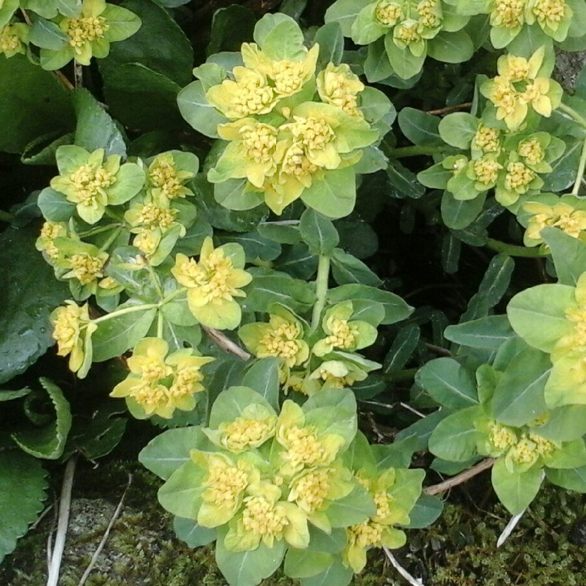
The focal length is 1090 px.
[request] Give me the depth of the flower head rosette @ x=491, y=161. Measure in inches. Round it.
[reply] ~16 inches
[request] Give me the depth of the dry stick on ground @ x=460, y=477. Measure in inches. Round it.
[reply] ~16 inches
[request] Give me the depth of the green leaf @ x=374, y=295. Measure in inches. Round it.
[reply] ~16 inches
[request] Give me the depth of the green stem @ x=320, y=290. Measure in inches. Round it.
[reply] ~15 inches
[request] Give me the depth of the yellow flower cluster @ x=161, y=379. Measure in inches. Round it.
[reply] ~14 inches
[request] Give me the depth of the spot at pixel x=88, y=36. Measure in inches. Round it.
[reply] ~16 inches
[request] How far is the spot at pixel x=118, y=494 from where the picture was taken? Measure in inches. Round it.
[reply] ~17 inches
